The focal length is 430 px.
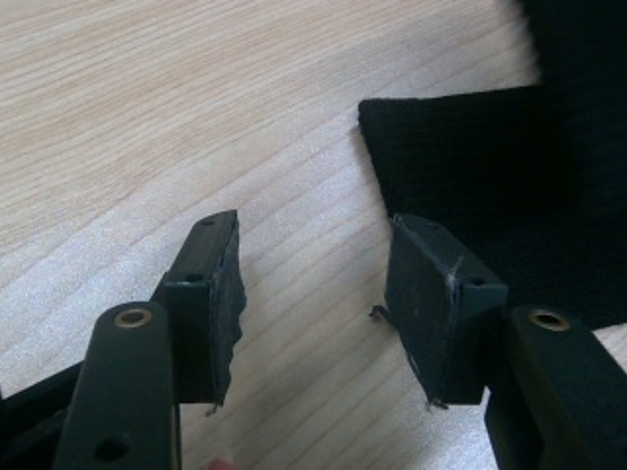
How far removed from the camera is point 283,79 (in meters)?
0.135

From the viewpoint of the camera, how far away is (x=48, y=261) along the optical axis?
105mm

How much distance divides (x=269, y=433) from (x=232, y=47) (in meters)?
0.116

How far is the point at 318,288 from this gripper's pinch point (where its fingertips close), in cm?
0.8

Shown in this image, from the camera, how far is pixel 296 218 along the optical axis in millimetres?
117

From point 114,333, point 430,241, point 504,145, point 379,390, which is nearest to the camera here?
point 114,333

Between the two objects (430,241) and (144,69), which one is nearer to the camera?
(430,241)

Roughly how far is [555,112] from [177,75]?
0.117 meters

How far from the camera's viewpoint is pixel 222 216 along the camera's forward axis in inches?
3.46

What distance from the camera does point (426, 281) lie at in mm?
77

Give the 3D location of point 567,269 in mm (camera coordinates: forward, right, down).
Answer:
(116, 65, 9)

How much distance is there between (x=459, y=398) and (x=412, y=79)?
0.339 ft

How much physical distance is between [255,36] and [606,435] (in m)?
0.138

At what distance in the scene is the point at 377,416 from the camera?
0.100 metres

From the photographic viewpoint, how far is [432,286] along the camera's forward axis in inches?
2.95

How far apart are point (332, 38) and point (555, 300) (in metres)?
0.104

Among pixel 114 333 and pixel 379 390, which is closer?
pixel 114 333

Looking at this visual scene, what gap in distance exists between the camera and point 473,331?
68mm

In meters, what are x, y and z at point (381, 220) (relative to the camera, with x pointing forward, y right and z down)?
(0.120, 0.018, -0.004)

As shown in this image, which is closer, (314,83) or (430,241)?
(430,241)

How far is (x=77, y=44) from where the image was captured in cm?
13.3

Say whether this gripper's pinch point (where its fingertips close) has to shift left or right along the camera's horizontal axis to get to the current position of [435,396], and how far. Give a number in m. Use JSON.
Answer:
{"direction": "right", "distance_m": 0.020}

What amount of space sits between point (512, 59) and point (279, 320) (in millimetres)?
117

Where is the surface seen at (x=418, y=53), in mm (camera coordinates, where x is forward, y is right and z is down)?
(144, 35, -60)

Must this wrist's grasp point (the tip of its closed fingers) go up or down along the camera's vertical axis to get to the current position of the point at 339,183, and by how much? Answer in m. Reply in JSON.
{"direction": "up", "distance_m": 0.021}

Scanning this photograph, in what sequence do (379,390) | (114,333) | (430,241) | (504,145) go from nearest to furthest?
(114,333), (430,241), (379,390), (504,145)

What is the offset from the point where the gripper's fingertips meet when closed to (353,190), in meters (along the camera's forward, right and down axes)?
(0.009, 0.011, -0.019)
